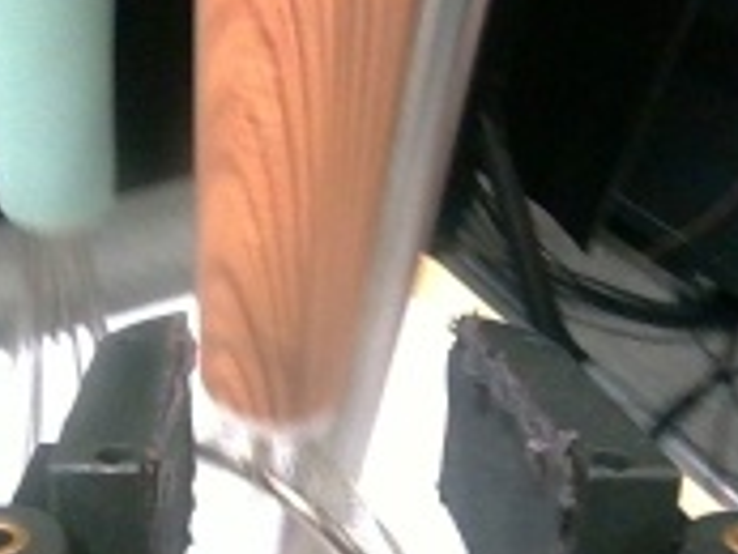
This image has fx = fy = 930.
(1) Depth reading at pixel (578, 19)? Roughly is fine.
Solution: Depth: 132 cm.
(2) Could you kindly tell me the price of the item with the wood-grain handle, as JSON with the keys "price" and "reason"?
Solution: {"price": null, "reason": "I'm sorry, but the price can't be told from this photo."}
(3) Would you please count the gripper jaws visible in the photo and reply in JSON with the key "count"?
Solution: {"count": 2}
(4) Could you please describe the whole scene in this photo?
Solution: Two dark gripper jaws with rough inner edges reach in from the bottom of the view, and a rounded wood-grain handle hangs down between them. To the left is a pale green handle with thin wires below it, and a silvery metal bar or pole runs behind the wooden one. The background has a very bright surface below, with dark areas and black cables on the right.
